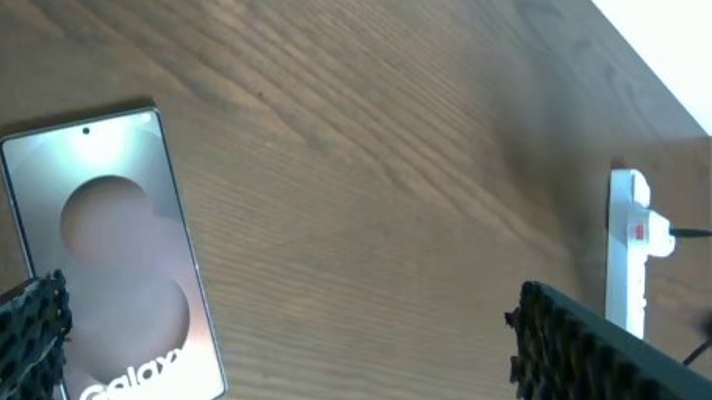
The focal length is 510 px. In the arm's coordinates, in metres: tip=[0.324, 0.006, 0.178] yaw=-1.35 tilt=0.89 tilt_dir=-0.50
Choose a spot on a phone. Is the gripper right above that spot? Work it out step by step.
Phone: pixel (88, 174)
Going straight down, the gripper lands at: (52, 252)
Offset right in the image ≈ 0.013 m
Offset up in the image ≈ 0.037 m
Image right, in the arm's axes = (cos(yaw), sin(yaw)) = (cos(-1.35), sin(-1.35)) = (0.219, -0.976)
Image up, in the arm's axes = (-sin(yaw), cos(yaw)) = (0.976, 0.219)
Move = offset right × image right + offset up × image up = 0.013 × (0.219, -0.976) + 0.037 × (0.976, 0.219) = (0.039, -0.005) m
Target = tip + move = (0.324, 0.006) + (0.039, -0.005) = (0.363, 0.001) m
Distance to move = √(0.039² + (-0.005)²) = 0.039 m
Lined up (within 0.02 m)? 0.039 ≥ 0.02, so no
